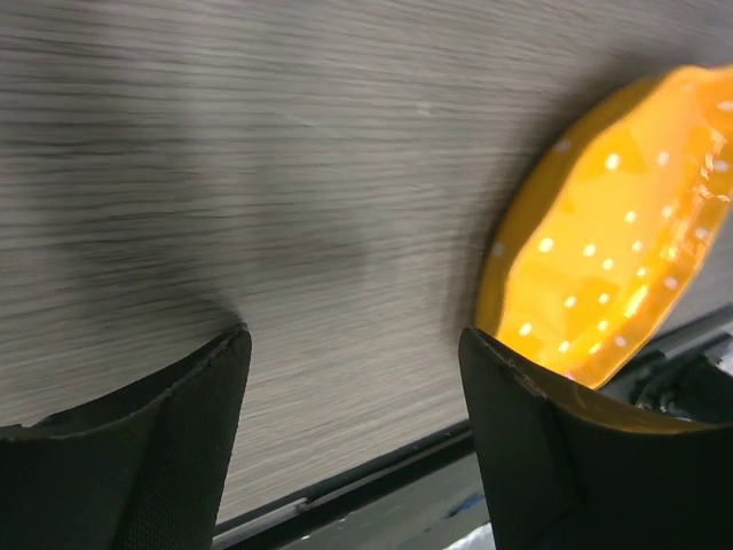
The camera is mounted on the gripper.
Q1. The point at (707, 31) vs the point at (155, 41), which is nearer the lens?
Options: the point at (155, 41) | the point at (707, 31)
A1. the point at (155, 41)

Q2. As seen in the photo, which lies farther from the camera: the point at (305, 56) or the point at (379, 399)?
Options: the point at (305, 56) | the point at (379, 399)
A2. the point at (379, 399)

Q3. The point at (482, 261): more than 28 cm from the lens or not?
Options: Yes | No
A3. No

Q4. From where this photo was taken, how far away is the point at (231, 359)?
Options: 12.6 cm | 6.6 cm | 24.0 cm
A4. 12.6 cm

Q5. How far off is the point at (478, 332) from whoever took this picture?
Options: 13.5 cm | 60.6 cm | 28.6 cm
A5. 13.5 cm

